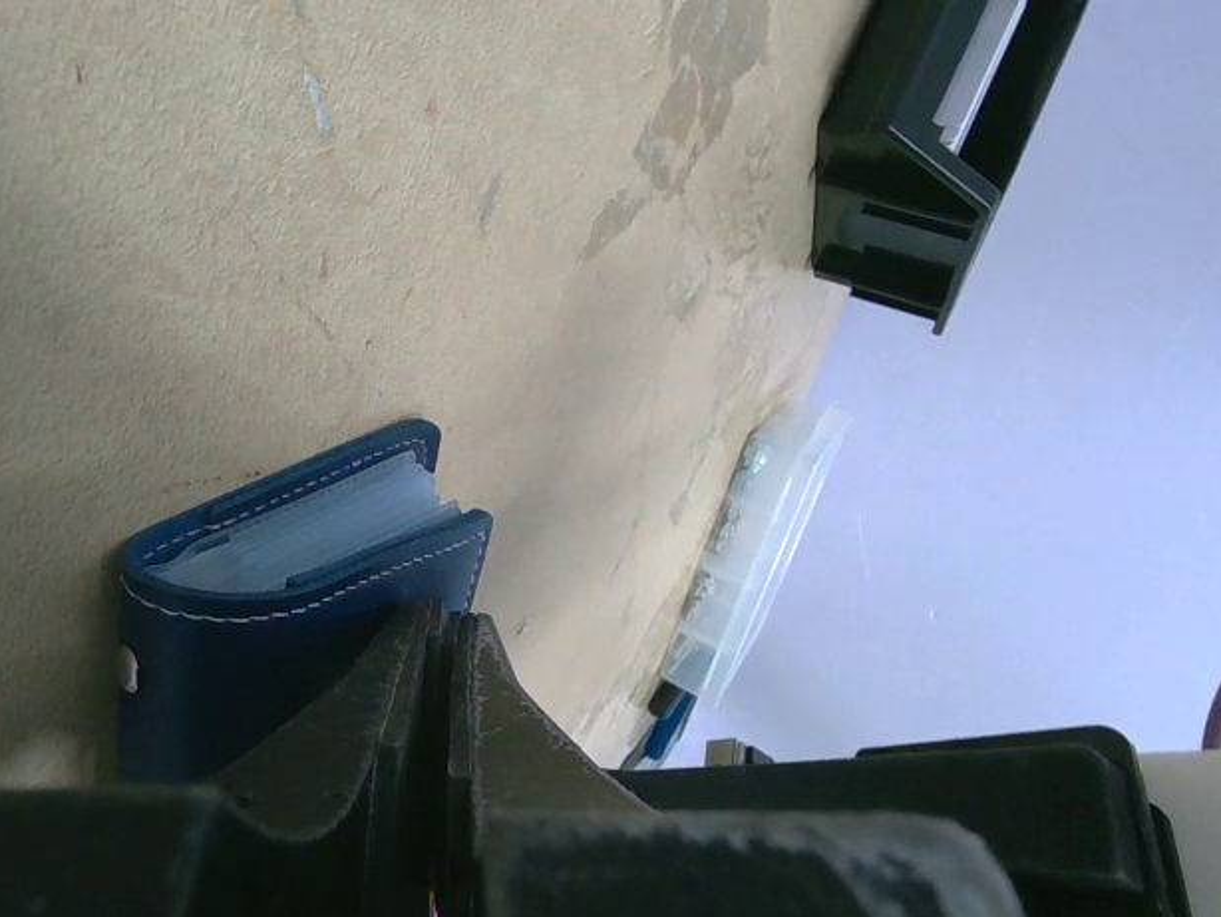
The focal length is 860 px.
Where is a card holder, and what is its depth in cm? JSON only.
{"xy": [269, 627], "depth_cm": 11.8}
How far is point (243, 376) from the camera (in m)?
0.123
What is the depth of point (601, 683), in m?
0.453
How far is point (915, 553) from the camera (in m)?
0.756
